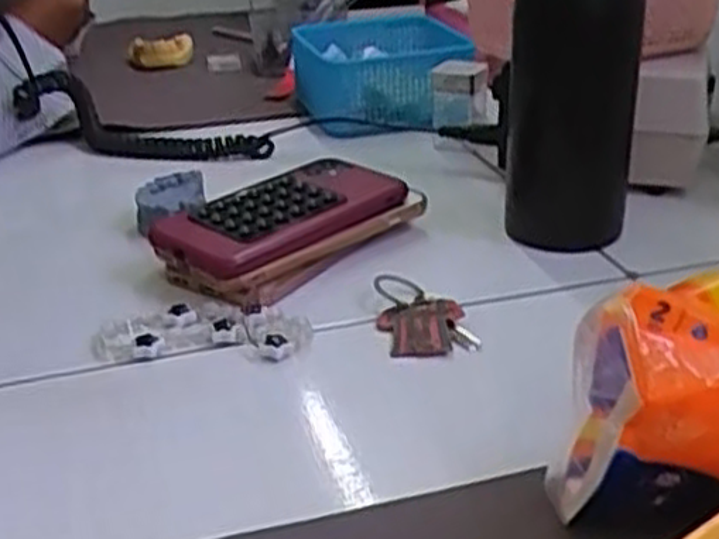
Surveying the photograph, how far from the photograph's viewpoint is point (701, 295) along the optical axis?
34.1 cm

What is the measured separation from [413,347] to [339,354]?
3.7 centimetres

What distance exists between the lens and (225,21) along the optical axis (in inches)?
46.52

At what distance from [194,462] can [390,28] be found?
1.767ft

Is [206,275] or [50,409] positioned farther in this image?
[206,275]

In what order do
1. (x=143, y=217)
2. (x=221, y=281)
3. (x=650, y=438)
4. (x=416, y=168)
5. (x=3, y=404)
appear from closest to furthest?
(x=650, y=438) → (x=3, y=404) → (x=221, y=281) → (x=143, y=217) → (x=416, y=168)

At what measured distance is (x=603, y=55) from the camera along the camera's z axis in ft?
1.801

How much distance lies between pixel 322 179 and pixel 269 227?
0.197ft

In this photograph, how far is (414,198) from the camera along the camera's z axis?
611 millimetres

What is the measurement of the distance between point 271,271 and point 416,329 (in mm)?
94

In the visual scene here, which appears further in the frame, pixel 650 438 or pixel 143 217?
pixel 143 217

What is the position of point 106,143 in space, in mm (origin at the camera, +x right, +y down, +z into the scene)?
(-201, -101, 787)

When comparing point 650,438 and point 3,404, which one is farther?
point 3,404

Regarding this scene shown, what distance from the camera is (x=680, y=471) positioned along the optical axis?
1.047 feet

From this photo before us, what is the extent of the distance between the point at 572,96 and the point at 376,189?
12.5 centimetres

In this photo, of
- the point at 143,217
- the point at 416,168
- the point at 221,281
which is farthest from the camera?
the point at 416,168

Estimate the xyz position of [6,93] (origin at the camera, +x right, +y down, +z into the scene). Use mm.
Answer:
(-282, -140, 787)

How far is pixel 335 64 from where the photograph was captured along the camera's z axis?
31.83 inches

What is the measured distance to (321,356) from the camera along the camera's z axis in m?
0.495

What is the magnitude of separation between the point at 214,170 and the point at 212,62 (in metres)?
0.286

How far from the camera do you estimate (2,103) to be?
0.797 metres

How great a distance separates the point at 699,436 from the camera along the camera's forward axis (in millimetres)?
302

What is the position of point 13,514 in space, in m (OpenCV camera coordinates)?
(-0.170, 0.120, 0.484)
